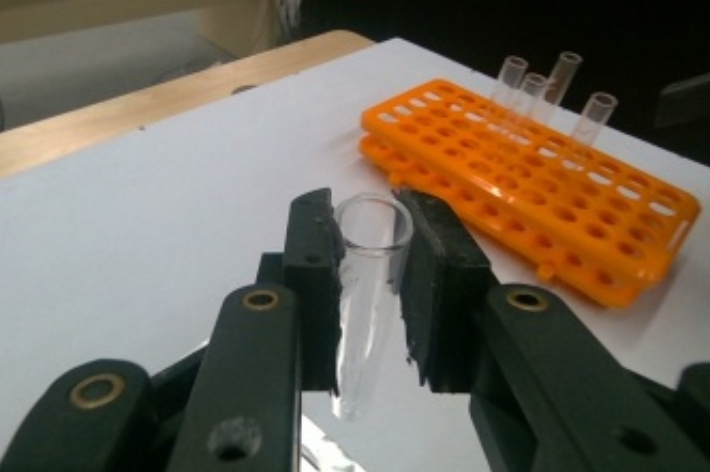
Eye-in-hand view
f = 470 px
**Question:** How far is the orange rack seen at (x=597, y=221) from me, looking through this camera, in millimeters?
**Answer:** Around 313 millimeters.

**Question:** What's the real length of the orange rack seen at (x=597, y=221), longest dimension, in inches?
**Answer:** Best guess, 9 inches.

